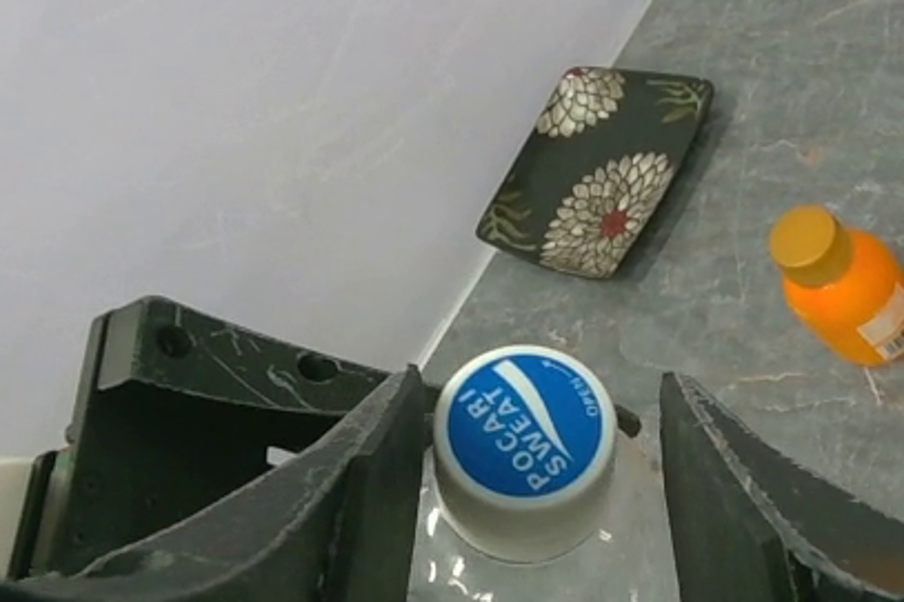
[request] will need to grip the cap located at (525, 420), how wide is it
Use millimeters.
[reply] roughly 28 millimeters
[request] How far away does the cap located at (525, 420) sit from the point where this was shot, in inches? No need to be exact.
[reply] roughly 5 inches
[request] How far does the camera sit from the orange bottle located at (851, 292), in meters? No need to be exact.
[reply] roughly 0.47 meters
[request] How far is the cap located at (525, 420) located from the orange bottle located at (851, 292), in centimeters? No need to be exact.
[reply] roughly 37 centimeters
